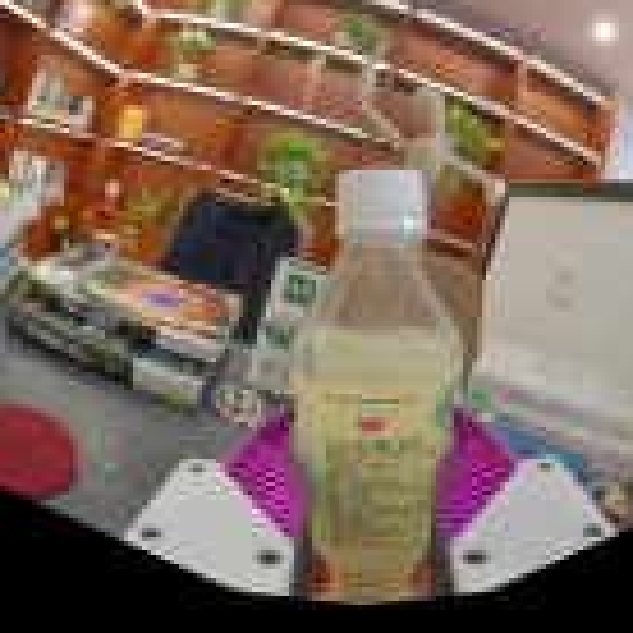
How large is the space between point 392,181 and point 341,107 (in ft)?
7.739

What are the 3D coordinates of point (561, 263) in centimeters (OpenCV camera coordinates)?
(60.0, -10.9, 84.8)

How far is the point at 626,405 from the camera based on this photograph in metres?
0.339

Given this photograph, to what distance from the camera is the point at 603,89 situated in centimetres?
187.3

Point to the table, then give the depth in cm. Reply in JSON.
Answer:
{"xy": [103, 465], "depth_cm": 22.5}

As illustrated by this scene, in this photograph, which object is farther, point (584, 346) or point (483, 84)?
point (483, 84)

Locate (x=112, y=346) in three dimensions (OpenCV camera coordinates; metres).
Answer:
(-0.183, 0.034, 0.325)

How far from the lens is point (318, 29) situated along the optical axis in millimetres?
1992

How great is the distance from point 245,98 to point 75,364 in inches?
83.58

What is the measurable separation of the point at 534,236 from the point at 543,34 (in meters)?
1.800

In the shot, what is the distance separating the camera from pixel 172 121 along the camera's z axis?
2.217m

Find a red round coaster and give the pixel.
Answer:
[20, 447]

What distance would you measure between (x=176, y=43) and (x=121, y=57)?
404 millimetres

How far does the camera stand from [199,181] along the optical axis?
2.359 metres

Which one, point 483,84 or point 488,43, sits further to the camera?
point 483,84

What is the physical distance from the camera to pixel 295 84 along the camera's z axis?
210.0 cm

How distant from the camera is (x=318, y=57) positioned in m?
1.974

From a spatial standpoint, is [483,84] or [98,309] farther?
[483,84]

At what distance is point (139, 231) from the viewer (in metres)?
2.411
